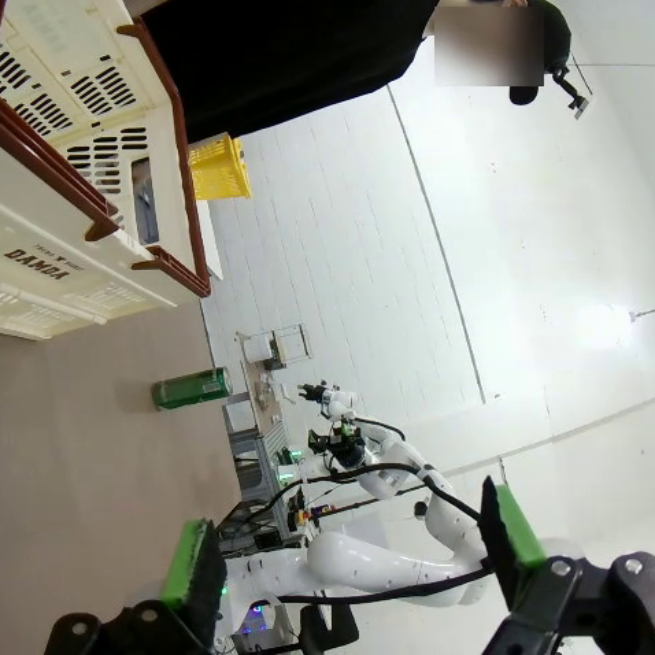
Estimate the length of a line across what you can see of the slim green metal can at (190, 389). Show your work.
True size: about 13.1 cm
Endpoints: (152, 397), (229, 381)
Size in pixels = sqrt((229 - 152)^2 + (397 - 381)^2) = 79 px
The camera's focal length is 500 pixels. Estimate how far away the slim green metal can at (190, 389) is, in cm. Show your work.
Distance from the camera = focal length * true size / size in pixels = 500 * 13.1 / 79 = 82.9 cm
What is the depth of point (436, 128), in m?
4.291
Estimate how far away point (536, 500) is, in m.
4.012
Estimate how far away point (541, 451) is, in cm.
403.1
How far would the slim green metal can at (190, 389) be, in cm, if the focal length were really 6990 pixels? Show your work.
Distance from the camera = focal length * true size / size in pixels = 6990 * 13.1 / 79 = 1159.1 cm
